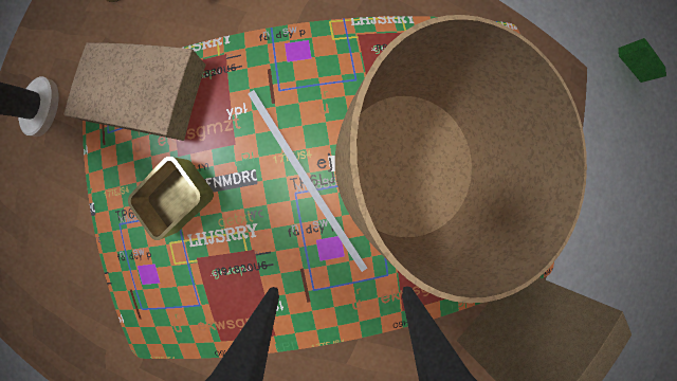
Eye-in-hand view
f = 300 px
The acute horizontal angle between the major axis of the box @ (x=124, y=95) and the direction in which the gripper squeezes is 13 deg.
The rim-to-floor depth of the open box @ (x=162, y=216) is 4 cm.
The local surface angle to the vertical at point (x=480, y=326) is 0 deg.
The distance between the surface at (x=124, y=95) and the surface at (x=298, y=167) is 22 cm.
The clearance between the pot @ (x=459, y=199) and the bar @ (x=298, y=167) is 2 cm.
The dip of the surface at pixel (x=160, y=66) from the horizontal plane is 0 deg.
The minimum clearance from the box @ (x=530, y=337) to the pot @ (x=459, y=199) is 12 cm.
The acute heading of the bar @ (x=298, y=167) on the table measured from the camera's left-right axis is 57 deg.
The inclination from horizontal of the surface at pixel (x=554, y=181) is 89 deg.
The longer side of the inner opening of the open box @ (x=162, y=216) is 7 cm.
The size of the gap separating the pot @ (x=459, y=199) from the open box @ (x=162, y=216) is 14 cm.
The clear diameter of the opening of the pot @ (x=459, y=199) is 19 cm.
